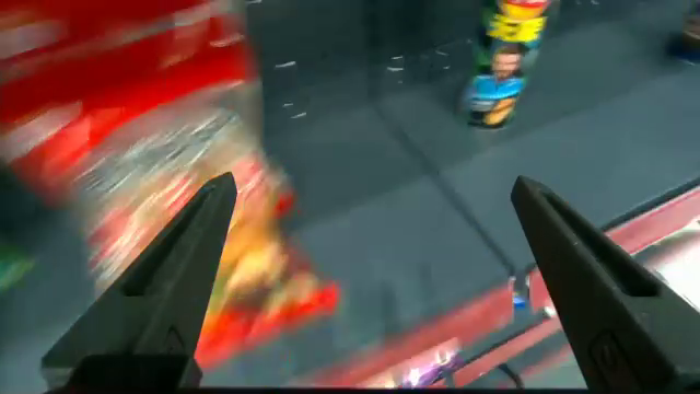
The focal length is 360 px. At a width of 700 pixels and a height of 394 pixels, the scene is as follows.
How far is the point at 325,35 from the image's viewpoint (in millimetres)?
392

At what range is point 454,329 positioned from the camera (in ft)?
0.991

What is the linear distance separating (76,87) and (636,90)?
0.611 m

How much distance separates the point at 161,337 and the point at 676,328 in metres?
0.103

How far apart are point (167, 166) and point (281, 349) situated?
0.559 feet

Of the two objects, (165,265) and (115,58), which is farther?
(115,58)

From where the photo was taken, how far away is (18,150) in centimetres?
24.2

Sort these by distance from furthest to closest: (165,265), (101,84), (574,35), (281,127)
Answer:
(574,35) > (281,127) > (101,84) > (165,265)

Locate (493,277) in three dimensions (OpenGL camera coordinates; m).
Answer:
(0.127, -0.065, -0.326)

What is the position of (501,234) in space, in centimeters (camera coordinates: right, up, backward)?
(14.5, -2.9, -35.3)

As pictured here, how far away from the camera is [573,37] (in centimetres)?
56.3

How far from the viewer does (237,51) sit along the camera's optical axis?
0.925 feet

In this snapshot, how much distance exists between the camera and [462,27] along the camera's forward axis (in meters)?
0.471

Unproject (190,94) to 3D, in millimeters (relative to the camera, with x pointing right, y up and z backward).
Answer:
(-118, 81, -266)

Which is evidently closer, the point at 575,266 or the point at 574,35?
the point at 575,266

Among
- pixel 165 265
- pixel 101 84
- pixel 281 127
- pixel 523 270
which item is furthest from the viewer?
pixel 281 127

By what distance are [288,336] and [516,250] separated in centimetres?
22.2

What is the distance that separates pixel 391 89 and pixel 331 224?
0.219 m

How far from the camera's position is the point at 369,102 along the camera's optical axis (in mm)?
481

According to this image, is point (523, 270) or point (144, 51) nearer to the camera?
point (144, 51)

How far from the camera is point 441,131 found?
447mm

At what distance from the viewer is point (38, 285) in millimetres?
356

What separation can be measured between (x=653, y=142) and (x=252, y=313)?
18.40 inches
